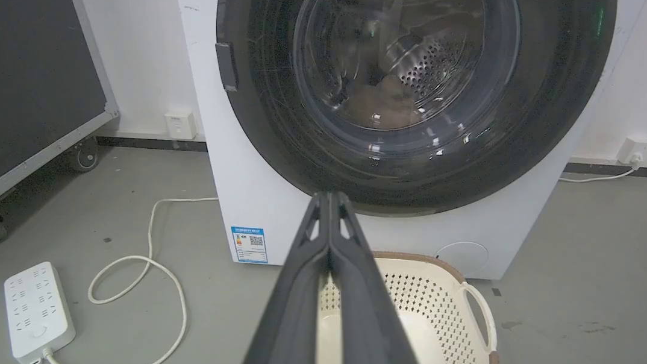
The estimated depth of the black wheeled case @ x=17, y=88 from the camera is 0.75 m.
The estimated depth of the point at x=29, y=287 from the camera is 0.63 m.
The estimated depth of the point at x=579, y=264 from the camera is 0.71 m.
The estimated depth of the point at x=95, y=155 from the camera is 1.10 m.
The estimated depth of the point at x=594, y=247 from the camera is 0.75 m.
